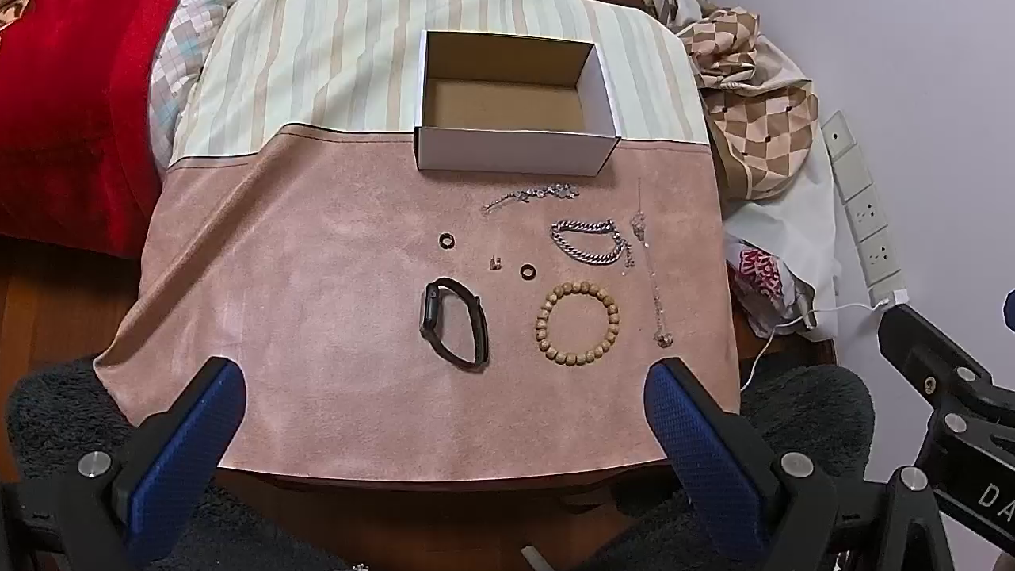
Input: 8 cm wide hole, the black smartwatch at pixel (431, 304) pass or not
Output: yes
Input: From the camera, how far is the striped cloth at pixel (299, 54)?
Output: 50.6 cm
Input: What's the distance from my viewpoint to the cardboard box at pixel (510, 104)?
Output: 49.6 cm
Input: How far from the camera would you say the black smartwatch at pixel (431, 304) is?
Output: 39.3 cm
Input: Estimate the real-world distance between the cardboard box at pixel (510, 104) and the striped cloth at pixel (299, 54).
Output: 23.9 cm
